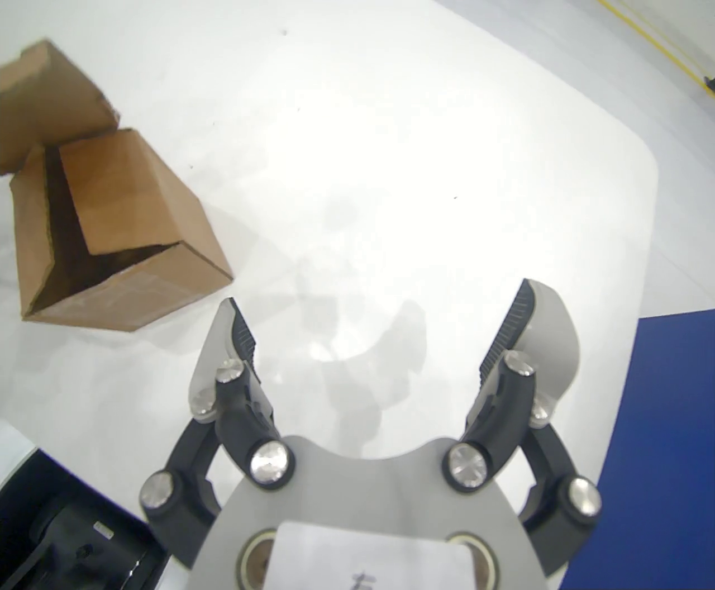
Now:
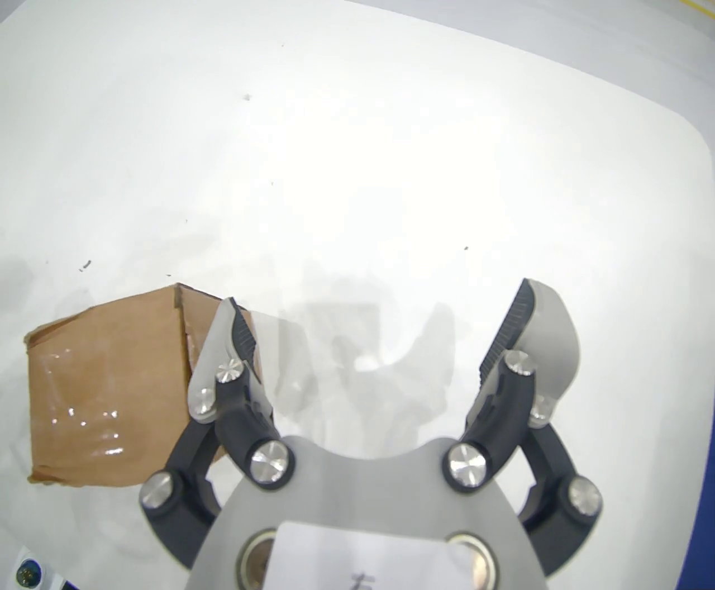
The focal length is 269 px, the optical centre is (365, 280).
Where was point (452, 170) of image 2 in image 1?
[453, 136]
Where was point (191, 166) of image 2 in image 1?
[224, 78]
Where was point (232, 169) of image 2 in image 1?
[263, 90]
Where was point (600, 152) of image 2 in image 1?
[569, 150]
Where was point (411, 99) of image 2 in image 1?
[428, 71]
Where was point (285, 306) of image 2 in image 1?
[297, 213]
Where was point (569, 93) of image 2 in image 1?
[554, 99]
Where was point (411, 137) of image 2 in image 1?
[424, 102]
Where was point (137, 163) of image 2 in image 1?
[171, 64]
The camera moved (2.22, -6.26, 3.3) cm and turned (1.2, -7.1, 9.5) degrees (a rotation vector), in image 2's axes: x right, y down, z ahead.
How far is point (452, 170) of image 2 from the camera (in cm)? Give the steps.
Same point in image 1: (453, 136)
Lens distortion: small
Without the rotation = (453, 136) rotated by (-1.2, 7.1, -9.5) degrees = (464, 121)
Disparity in y = 121 - 170 = -49 px
Pixels from centre = 121 - 280 = -159 px
Depth = (focal length * move down - pixels from centre * move ahead) / disparity = (269 * (-6.26) - (-159) * 3.3) / (-49) = (-1683.94 - (-524.7)) / (-49) = -1159.24 / (-49) = 23.7 cm
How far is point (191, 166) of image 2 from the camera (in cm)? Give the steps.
Same point in image 1: (224, 78)
Lens distortion: too large to triangulate
Depth by eye ≈ 22.9 cm
